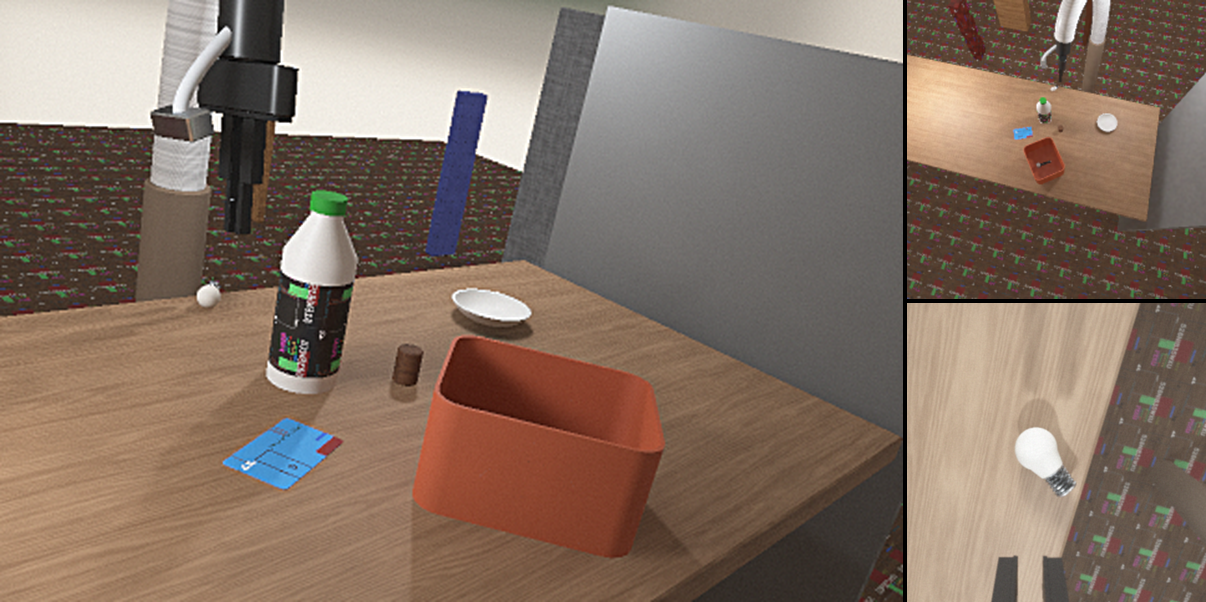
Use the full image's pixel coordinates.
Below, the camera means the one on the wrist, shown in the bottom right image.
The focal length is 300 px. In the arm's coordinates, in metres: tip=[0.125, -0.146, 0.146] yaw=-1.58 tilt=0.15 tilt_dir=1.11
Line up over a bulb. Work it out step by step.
Bulb: pixel (1044, 459)
Where the gripper would land: (1046, 500)
Gap right in the image ≈ 0.001 m
Gap up in the image ≈ 0.031 m
Image right, in the arm's axes = (cos(yaw), sin(yaw)) = (cos(-1.58), sin(-1.58)) = (-0.009, -1.000)
Image up, in the arm's axes = (-sin(yaw), cos(yaw)) = (1.000, -0.009)
Move = gap right × image right + gap up × image up = 0.001 × (-0.009, -1.000) + 0.031 × (1.000, -0.009) = (0.031, -0.001) m
New position = tip + move = (0.125, -0.146) + (0.031, -0.001) = (0.156, -0.147) m
Length of the move = √(0.031² + (-0.001)²) = 0.031 m
Already lined up (within 0.02 m)? 0.031 ≥ 0.02, so no
